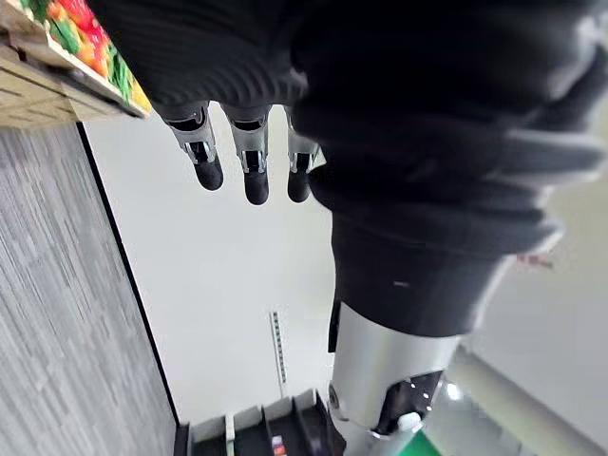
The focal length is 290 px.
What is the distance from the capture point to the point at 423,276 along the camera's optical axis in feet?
0.21

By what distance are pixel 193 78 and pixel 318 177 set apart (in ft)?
0.14

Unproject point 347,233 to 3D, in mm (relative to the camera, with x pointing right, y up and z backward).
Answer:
(9, 1, -72)

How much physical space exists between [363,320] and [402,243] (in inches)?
1.21

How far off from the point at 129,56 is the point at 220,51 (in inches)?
1.02

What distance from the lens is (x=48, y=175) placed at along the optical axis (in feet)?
4.59

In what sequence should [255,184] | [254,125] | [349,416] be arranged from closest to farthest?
1. [349,416]
2. [254,125]
3. [255,184]

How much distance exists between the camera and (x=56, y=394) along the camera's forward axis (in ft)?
3.89

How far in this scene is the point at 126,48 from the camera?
67mm

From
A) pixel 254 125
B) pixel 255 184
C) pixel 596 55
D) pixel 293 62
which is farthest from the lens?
pixel 255 184

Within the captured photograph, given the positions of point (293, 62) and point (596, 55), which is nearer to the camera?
point (596, 55)

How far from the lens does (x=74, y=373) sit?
1.34 metres

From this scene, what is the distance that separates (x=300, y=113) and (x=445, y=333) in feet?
0.21

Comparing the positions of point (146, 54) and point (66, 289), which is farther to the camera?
point (66, 289)

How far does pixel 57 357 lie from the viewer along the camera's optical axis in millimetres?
1235

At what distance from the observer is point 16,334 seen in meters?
1.03

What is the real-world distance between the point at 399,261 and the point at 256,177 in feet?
0.44

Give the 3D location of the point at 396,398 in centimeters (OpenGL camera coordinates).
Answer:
(2.3, -4.3, -7.7)

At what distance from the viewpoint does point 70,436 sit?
122.0cm

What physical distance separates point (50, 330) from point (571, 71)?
1702mm

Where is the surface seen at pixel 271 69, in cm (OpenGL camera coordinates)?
(-0.9, 3.9, -6.6)

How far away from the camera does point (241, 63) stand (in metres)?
0.07

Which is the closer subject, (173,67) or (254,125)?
(173,67)
